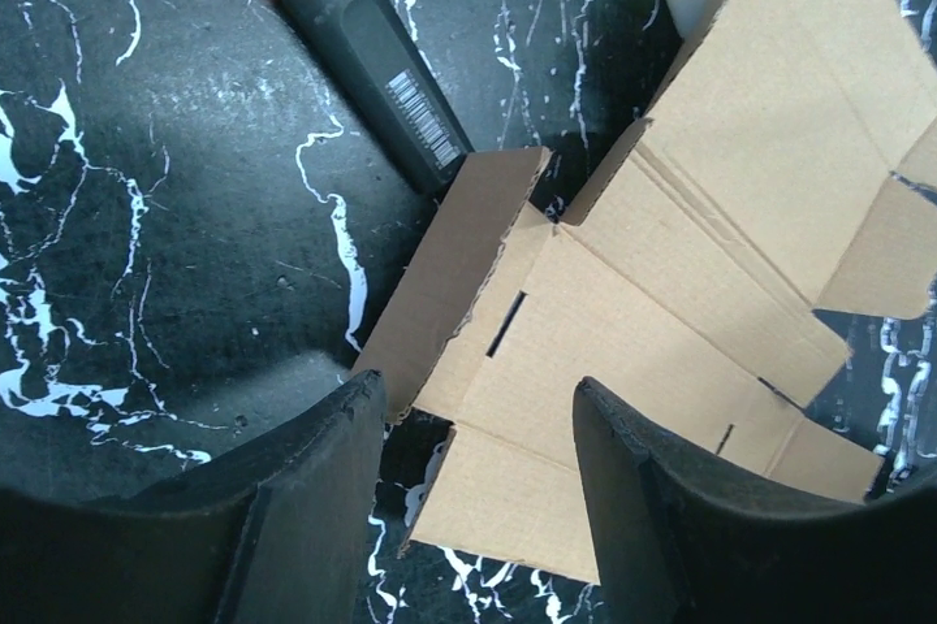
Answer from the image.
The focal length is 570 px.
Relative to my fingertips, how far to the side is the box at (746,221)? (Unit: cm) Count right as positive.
+12.8
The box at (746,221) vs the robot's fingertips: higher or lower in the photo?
Higher.
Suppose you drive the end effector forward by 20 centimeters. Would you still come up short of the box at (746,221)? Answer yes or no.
No.
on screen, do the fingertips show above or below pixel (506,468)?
Above.
